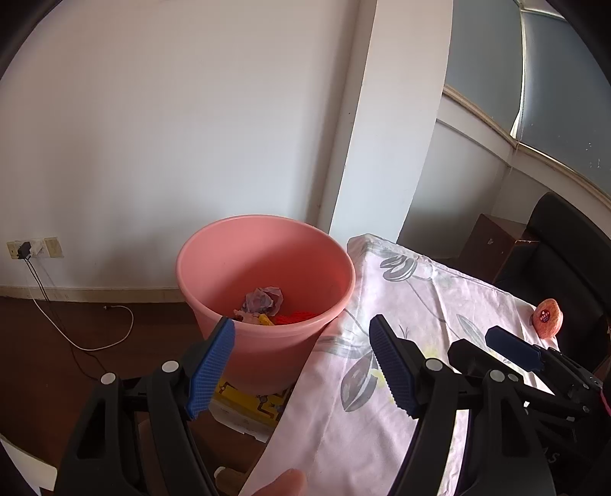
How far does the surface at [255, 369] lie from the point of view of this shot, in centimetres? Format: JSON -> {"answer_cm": 27.2}
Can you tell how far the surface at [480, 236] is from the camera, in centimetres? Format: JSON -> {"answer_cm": 66.5}
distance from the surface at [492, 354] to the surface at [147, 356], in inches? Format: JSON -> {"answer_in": 35.0}
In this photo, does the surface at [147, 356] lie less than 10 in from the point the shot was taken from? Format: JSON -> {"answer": false}
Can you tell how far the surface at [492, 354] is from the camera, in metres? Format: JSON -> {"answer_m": 0.247}
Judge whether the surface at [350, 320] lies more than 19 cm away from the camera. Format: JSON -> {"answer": true}
